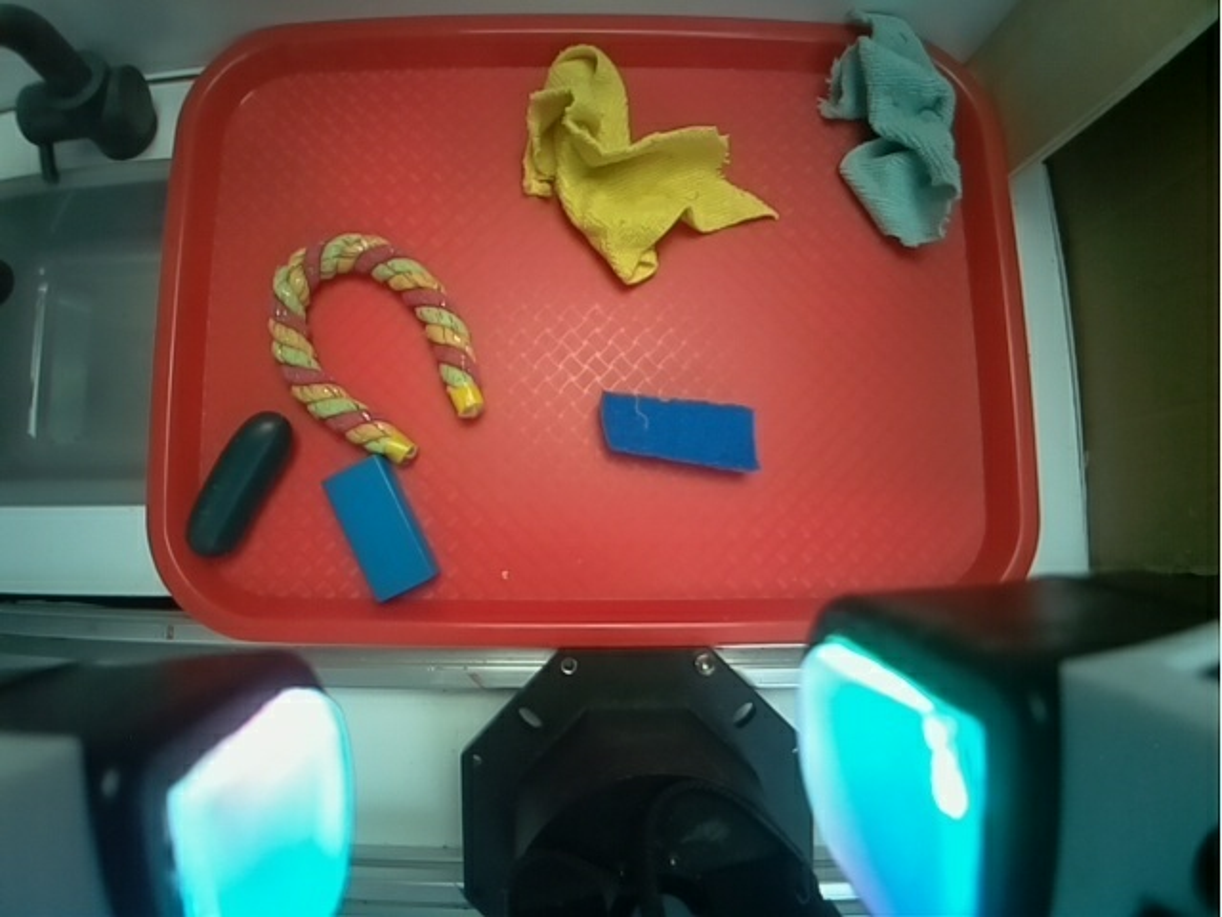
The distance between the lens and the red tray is 29 centimetres.
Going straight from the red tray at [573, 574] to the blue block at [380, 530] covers 9 centimetres.
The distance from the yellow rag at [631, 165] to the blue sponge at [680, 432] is 13 centimetres.
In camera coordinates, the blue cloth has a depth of 29 centimetres.
